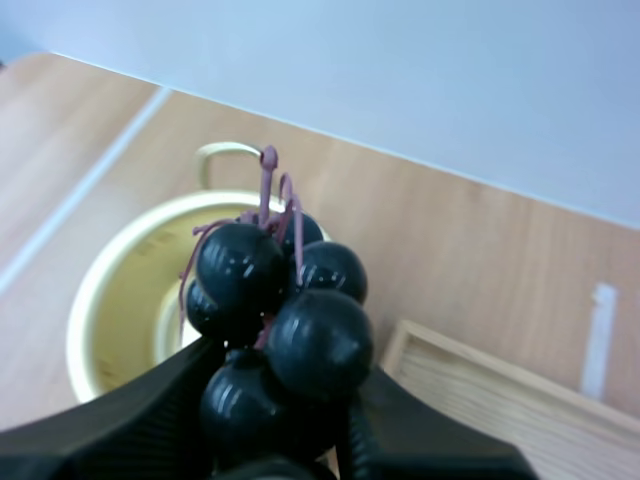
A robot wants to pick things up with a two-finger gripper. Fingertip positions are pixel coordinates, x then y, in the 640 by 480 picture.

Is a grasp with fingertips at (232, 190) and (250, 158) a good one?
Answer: Yes

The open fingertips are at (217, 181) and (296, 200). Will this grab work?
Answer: No

